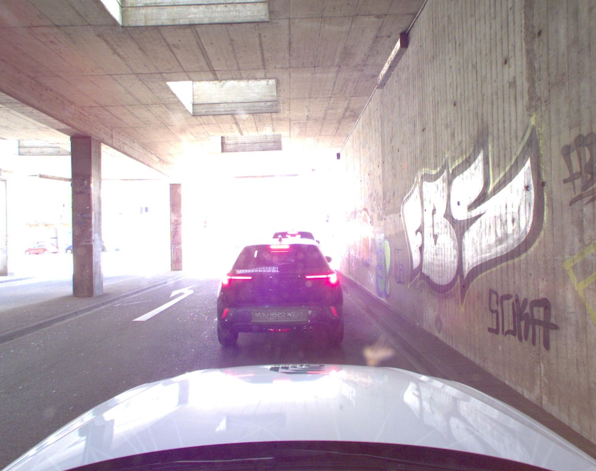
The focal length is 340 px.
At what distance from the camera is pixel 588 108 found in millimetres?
2328

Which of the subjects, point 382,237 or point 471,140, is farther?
point 382,237

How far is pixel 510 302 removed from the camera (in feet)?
10.4

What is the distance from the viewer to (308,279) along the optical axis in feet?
14.9

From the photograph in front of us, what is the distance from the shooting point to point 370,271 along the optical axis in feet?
28.8

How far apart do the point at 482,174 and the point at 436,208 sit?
3.78ft

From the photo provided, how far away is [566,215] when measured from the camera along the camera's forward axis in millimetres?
2539

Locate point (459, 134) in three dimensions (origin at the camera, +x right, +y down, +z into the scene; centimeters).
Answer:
(194, -120, 409)

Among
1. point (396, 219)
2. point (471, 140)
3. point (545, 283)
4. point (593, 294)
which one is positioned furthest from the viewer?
point (396, 219)

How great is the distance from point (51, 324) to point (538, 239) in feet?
24.2

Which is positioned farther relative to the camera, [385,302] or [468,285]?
[385,302]

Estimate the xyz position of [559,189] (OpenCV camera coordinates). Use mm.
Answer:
(2004, -345, 2616)

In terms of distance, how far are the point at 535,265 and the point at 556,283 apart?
0.78ft

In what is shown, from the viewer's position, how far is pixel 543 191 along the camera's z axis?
9.04 ft

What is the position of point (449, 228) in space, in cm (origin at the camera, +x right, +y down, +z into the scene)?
(196, -9, 440)

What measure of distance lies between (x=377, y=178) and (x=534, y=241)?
5109 millimetres

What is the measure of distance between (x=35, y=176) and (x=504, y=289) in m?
20.5

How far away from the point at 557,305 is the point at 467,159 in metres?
1.93

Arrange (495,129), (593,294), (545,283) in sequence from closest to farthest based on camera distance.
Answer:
(593,294) < (545,283) < (495,129)

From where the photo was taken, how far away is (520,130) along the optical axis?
9.82 ft

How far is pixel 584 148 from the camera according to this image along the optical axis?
92.9 inches

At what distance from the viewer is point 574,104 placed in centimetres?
247

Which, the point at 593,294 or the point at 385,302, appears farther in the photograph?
the point at 385,302
